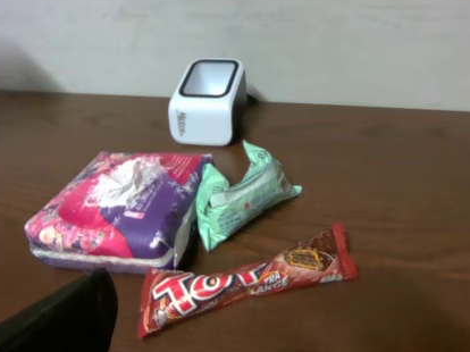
Which lateral side of the purple pack at column 115, row 221, as seen in the photo, are the fingertips on?
Right
Suppose the gripper slides to the right. Is it moving away from the green pack at column 228, row 204? True or false?
True
Does a 20 inches forward stroke of the gripper leave the fingertips short of the green pack at column 228, row 204? True or false?
False
